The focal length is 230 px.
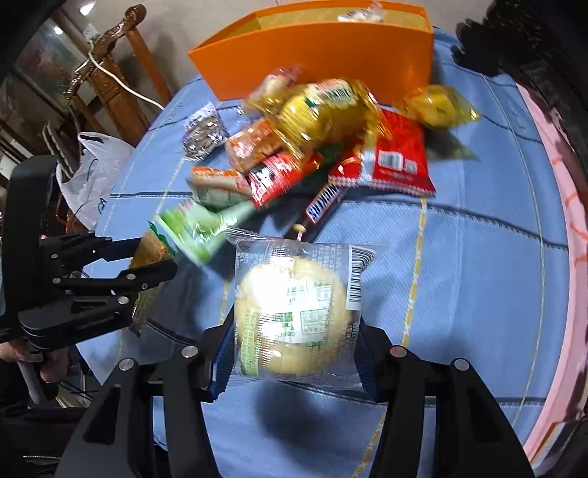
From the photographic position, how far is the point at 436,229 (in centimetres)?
16.6

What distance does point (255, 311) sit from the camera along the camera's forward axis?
3.57 inches

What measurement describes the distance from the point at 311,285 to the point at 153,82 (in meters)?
0.656

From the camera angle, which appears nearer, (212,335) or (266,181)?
(212,335)

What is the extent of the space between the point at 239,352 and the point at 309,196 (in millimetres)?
155

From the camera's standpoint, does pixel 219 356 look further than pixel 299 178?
No

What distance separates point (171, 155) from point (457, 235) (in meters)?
0.388

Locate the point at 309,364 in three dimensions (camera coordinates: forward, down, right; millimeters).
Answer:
(84, 46, 5)

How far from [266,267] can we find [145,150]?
419 millimetres

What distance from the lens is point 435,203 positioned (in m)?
0.173

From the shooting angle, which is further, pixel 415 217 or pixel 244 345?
pixel 415 217

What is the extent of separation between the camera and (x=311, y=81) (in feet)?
0.752

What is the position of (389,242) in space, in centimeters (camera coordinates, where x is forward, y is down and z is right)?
(17.4, -0.6, 7.5)

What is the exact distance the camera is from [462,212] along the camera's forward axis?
6.44 inches

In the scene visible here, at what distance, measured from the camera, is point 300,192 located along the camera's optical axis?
20.9 cm

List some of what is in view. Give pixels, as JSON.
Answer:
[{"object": "open orange box", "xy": [323, 47]}]

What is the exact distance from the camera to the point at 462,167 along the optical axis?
176 mm

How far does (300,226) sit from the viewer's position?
183 mm
